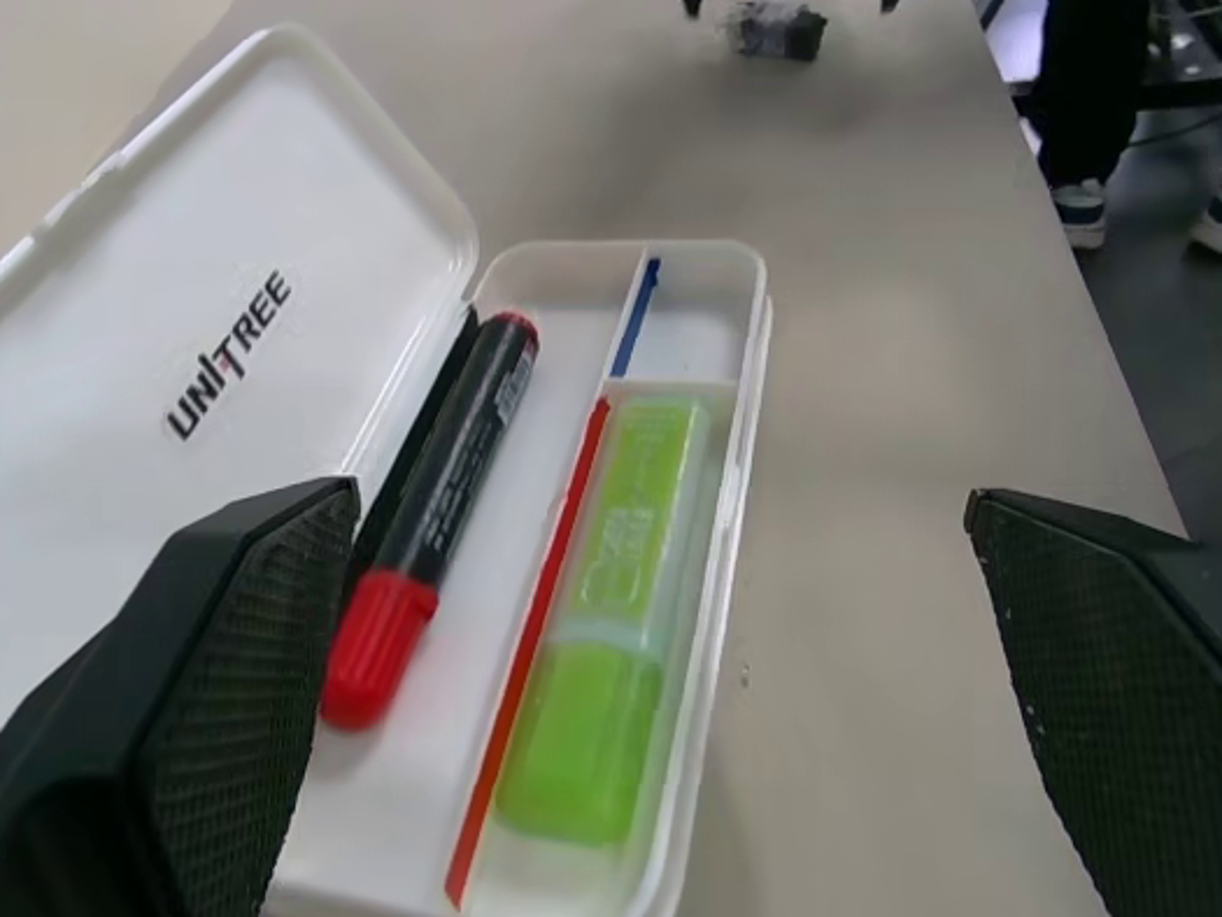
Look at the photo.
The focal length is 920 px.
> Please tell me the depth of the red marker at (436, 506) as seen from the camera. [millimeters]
Depth: 226mm.
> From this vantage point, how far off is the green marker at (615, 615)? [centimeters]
Estimated at 19.7cm.
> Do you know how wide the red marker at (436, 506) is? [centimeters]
roughly 1.6cm
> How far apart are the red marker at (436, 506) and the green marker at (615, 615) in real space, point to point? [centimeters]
approx 5.7cm
